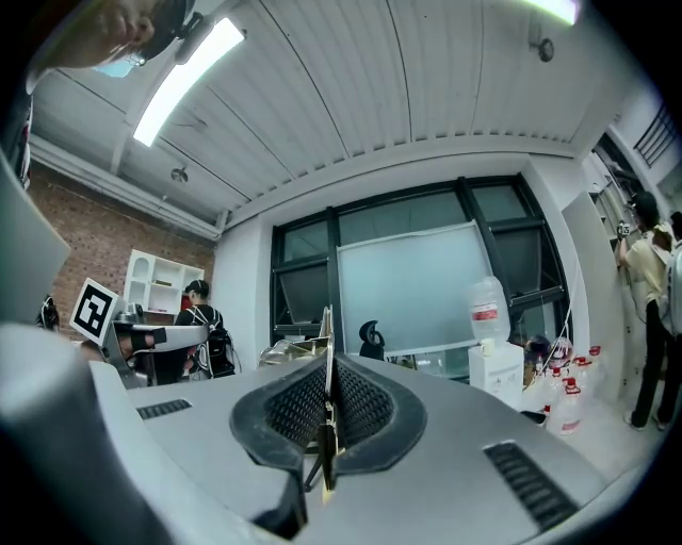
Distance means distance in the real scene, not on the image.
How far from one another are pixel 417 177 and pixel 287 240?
1.955 meters

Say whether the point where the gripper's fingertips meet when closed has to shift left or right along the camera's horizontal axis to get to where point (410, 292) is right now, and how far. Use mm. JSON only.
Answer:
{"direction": "right", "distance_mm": 743}

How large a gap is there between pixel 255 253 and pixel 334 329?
137.5 centimetres

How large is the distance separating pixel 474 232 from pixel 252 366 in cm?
290.4

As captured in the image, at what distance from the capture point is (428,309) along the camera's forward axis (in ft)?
4.719

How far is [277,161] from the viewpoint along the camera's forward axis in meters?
1.553

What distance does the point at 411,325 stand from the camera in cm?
146.2

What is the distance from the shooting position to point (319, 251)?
2.131 meters

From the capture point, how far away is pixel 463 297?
133.9 cm

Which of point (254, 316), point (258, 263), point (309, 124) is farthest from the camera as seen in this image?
point (258, 263)

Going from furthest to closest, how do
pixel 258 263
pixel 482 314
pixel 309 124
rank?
pixel 258 263
pixel 309 124
pixel 482 314

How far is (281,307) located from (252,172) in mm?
1769

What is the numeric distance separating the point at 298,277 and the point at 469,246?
203.7 cm

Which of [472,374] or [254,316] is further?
[254,316]

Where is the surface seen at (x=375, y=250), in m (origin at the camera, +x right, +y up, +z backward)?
(0.422, 0.248, -1.765)

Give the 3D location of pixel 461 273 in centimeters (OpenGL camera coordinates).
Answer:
(125.1, -0.3, -138.9)

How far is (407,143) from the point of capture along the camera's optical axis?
139.9cm

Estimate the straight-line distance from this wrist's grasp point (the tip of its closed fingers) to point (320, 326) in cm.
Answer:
169.4

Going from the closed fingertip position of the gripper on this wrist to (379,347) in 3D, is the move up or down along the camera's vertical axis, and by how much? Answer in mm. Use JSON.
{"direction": "down", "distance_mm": 433}

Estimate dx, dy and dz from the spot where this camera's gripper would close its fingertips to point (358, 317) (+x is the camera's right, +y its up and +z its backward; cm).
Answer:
(22.6, -42.6, -156.0)

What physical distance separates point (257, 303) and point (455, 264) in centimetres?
224.4

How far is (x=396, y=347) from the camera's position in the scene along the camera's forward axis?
1460mm

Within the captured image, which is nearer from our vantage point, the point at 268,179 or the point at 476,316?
the point at 476,316

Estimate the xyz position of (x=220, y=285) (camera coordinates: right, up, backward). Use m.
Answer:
(-1.775, -0.197, -2.106)

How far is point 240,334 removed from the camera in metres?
1.729

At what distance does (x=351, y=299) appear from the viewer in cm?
173.9
